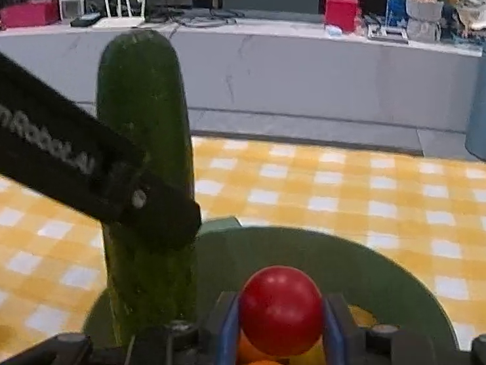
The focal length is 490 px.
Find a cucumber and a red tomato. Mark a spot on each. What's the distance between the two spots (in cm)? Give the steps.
Cucumber: pixel (142, 103), depth: about 16.0 cm
Red tomato: pixel (281, 302), depth: about 13.5 cm
Difference in the image plane: about 7.6 cm
Depth difference = 16.0 - 13.5 = 2.5 cm
Straight-line distance = sqrt(difference in the image plane^2 + depth difference^2) = sqrt(7.6^2 + 2.5^2) = 8.0 cm
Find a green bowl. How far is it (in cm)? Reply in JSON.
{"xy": [229, 251], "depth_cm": 31.8}
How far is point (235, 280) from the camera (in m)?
0.323
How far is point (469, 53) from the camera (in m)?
1.623
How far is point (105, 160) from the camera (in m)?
0.109
